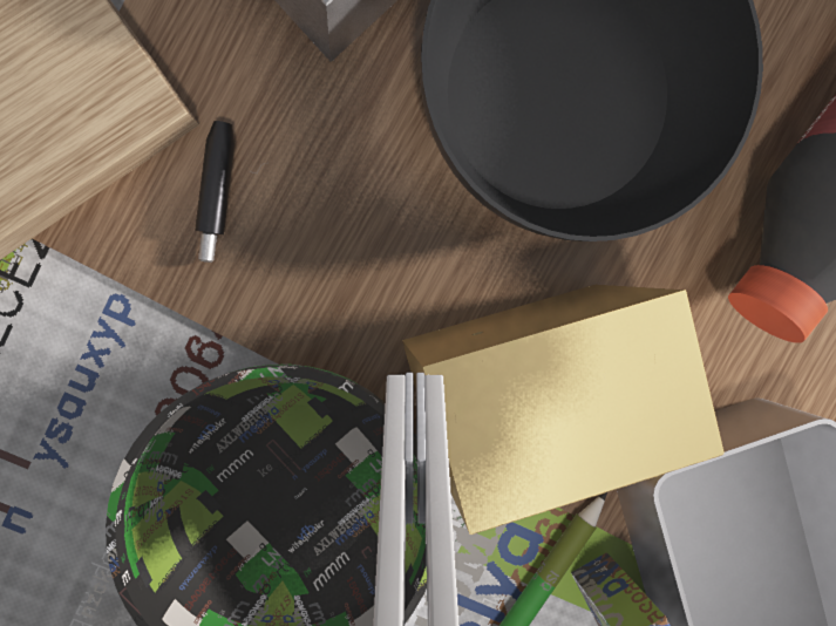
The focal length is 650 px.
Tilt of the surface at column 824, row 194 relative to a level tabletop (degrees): 58 degrees
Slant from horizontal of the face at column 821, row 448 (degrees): 90 degrees
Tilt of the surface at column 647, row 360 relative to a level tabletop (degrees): 0 degrees
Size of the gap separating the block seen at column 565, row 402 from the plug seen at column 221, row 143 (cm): 7.8 cm
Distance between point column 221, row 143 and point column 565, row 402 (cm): 15.1 cm
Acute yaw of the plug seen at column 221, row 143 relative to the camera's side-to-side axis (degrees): 82 degrees
